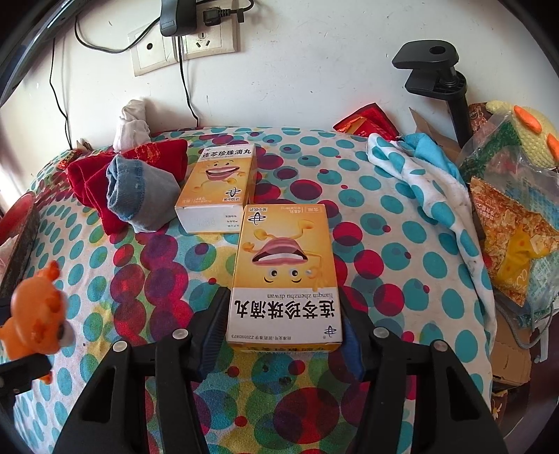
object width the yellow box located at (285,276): 2 inches
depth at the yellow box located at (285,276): 4 inches
